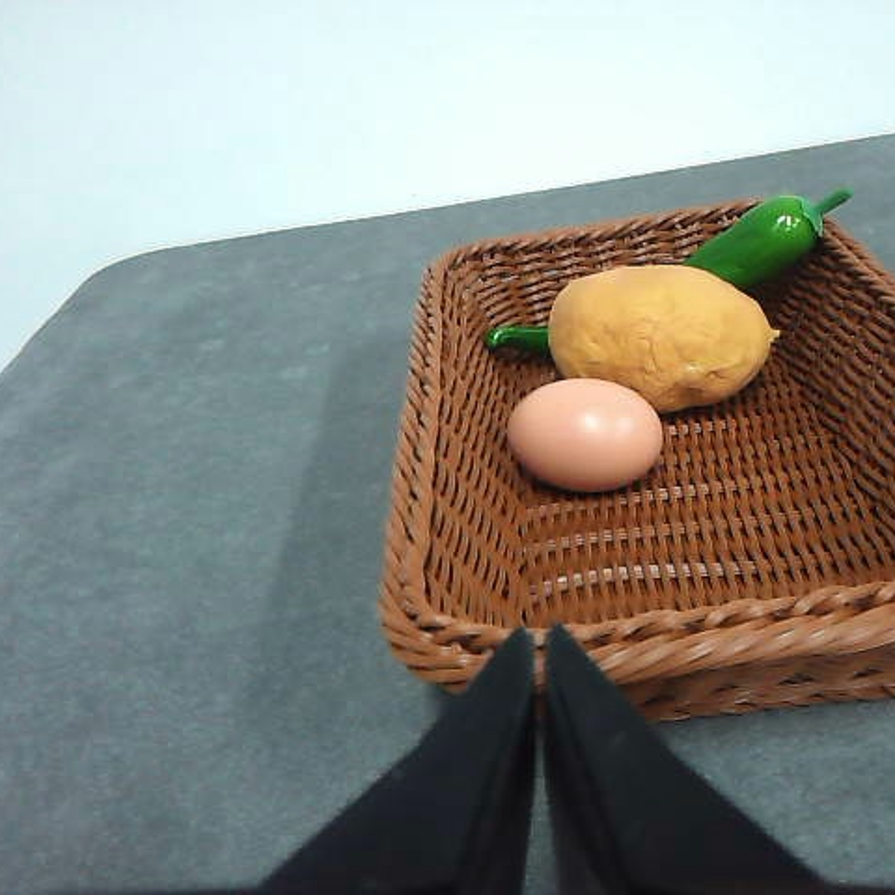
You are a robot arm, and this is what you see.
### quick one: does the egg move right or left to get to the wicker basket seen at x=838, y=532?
right

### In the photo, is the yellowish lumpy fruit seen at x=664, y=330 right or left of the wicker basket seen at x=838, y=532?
left

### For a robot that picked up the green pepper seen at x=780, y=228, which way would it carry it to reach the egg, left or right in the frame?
left

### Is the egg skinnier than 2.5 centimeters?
no

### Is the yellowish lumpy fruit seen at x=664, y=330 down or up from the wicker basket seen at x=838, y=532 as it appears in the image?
up

